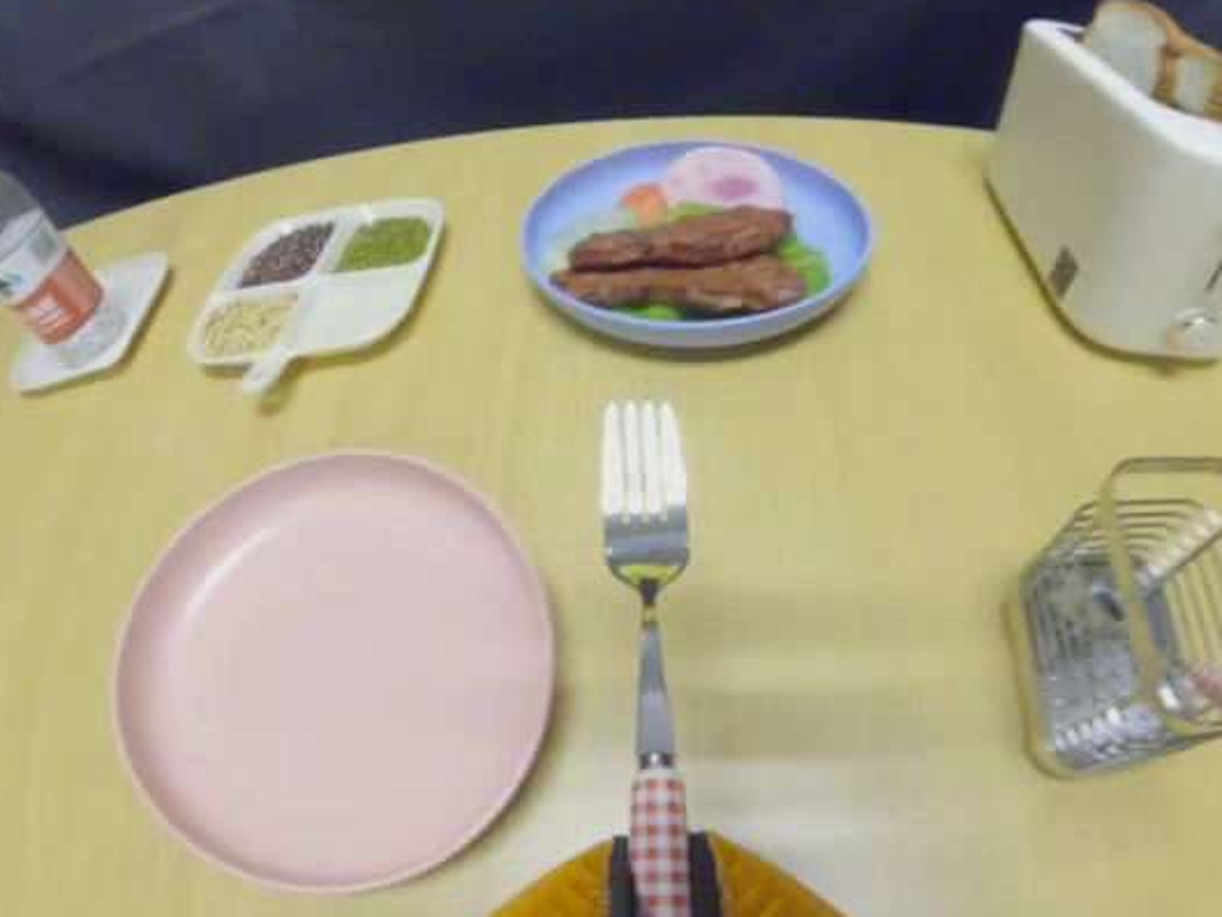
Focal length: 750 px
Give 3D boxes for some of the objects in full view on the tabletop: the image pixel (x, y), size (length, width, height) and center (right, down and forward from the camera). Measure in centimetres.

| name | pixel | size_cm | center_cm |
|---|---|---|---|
| pink plate | [336, 675] | [21.9, 20.7, 2.0] | [-12.8, 9.3, 28.8] |

